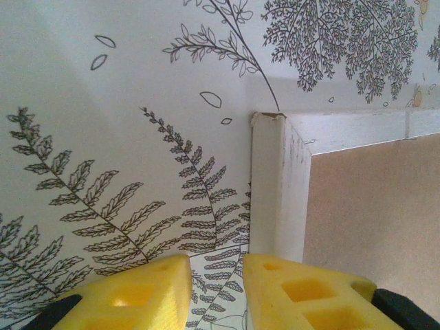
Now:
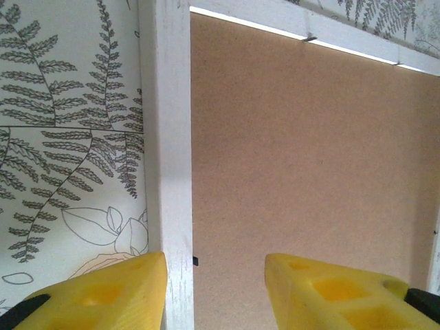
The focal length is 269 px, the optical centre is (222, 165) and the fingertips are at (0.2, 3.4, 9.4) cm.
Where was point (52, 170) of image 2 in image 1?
[208, 290]
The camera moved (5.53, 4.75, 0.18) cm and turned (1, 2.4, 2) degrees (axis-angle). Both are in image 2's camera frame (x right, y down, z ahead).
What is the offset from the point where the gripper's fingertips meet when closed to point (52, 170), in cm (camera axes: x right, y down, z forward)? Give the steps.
Same point in image 1: (208, 290)
Lens distortion: small
Corrected for the turn = (208, 290) rotated by (-1, -2.4, -2) degrees = (201, 297)
Parallax in x = 201 - 52 = 149 px
Pixels from centre = 201 - 222 = -21 px
Depth = (focal length · move right - pixels from centre · move ahead) / parallax = (269 · 5.53 - (-21) · 0.18) / 149 = (1487.57 - (-3.78)) / 149 = 1491.35 / 149 = 10.0 cm
Right of the camera = (x - centre x) · depth / focal length = (52 - 222) · 10.0 / 269 = -6.3 cm
Down from the camera = (y - centre y) · depth / focal length = (170 - 165) · 10.0 / 269 = 0.2 cm
From the fingertips = (right, down, depth) - fingertips = (-6.3, 0.2, 10.0) - (0.2, 3.4, 9.4) = (-6.5, -3.2, 0.6) cm
Between the fingers? no
